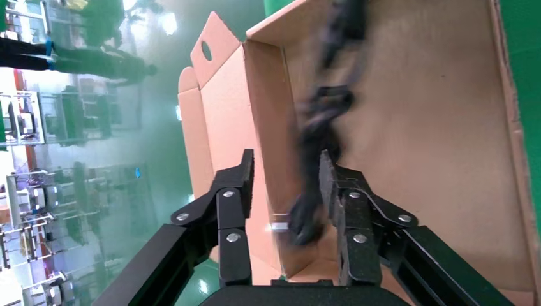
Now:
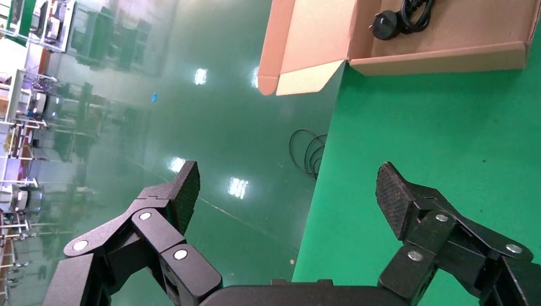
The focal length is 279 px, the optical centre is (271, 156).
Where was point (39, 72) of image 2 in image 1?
[30, 168]
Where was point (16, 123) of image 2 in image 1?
[24, 227]
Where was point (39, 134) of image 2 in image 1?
[50, 227]
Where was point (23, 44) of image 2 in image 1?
[5, 150]
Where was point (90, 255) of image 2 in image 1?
on the gripper
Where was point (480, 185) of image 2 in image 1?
out of view
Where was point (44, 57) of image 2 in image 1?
[29, 152]
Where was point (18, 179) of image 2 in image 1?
[46, 276]
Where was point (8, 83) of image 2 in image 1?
[3, 190]
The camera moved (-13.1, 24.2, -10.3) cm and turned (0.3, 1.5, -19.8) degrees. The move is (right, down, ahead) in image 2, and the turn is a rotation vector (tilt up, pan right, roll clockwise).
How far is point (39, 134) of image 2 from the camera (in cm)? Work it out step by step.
Match in image 1: (50, 227)
Lens distortion: small
Corrected for the turn = (50, 227) rotated by (-0.3, -1.5, 19.8) degrees = (26, 148)
Parallax in y = 148 - 134 = 14 px
Pixels from centre = 148 - 156 = -8 px
Depth = (focal length * move down - pixels from centre * move ahead) / parallax = (279 * 24.2 - (-8) * (-10.3)) / 14 = (6751.8 - 82.4) / 14 = 6669.4 / 14 = 476.4 cm
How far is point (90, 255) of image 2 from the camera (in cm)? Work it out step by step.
Match in image 1: it moves with the camera, so can't triangulate
Depth ~ 8.7 cm
